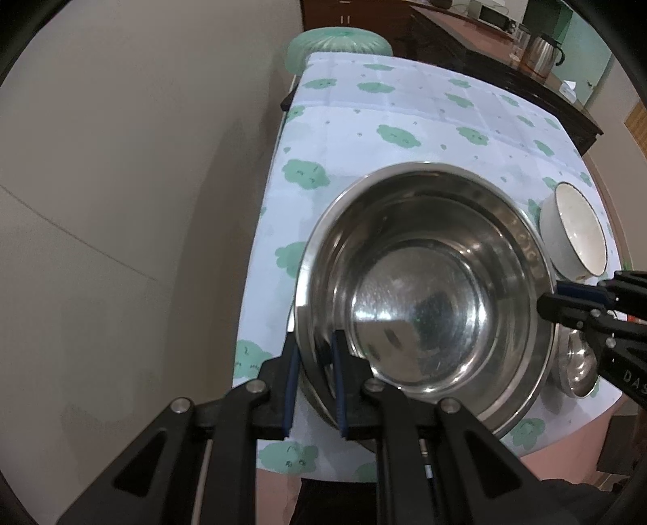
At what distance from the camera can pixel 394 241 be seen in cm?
17.2

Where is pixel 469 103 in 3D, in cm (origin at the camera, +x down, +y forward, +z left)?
(-36.8, 35.4, -32.6)

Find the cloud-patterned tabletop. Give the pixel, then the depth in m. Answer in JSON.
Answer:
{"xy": [404, 105], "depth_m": 0.346}

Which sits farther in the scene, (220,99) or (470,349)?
(220,99)

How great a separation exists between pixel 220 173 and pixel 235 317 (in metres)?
0.48

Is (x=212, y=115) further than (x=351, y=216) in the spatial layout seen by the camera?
Yes

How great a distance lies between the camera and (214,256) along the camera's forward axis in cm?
66.1

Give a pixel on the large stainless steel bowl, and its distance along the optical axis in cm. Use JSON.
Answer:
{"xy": [425, 291], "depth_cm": 17.2}

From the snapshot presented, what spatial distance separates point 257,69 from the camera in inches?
29.47

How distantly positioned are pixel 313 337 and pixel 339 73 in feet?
1.74

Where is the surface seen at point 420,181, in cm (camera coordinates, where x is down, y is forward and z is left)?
(-6.1, 14.1, -6.7)

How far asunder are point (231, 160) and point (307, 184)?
54.6 centimetres

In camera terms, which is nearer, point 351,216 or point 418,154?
point 351,216

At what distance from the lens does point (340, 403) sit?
7.6 centimetres

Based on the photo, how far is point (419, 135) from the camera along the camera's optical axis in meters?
0.32

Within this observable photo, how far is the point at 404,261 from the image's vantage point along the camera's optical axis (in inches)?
6.87

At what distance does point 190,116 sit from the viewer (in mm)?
437

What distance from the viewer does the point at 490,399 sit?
12.5 centimetres

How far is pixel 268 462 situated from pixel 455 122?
0.58m
